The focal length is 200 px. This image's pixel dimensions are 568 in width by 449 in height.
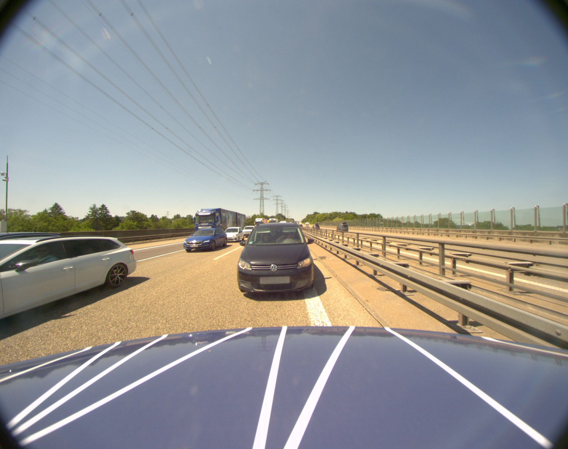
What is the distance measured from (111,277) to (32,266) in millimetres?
1490

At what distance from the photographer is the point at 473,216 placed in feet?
84.7

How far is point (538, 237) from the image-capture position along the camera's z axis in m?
17.8

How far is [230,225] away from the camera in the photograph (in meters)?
29.6

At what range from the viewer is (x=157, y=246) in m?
18.2

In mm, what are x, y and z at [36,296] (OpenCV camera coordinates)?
(-4439, 1251, 3556)

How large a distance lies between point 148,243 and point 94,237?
464 centimetres

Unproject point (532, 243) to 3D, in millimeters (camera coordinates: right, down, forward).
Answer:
(23338, 1567, 18847)

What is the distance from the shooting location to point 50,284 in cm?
378

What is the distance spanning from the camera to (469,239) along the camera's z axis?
79.3 ft

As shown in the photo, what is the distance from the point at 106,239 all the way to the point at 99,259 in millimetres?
18265

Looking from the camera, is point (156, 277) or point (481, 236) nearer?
point (156, 277)

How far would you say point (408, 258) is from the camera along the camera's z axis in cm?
945

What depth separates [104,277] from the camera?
4.90m

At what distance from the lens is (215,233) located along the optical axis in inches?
548

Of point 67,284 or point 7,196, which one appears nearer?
point 67,284

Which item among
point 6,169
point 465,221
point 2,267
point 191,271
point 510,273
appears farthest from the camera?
point 465,221

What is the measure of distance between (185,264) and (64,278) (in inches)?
194

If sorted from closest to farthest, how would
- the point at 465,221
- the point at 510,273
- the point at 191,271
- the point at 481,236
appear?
the point at 510,273
the point at 191,271
the point at 481,236
the point at 465,221

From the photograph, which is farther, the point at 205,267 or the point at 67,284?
the point at 205,267

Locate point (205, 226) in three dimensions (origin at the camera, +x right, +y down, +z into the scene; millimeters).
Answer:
(-9333, -8, 23442)

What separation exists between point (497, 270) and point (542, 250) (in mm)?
17357

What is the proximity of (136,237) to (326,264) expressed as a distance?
21.3 m
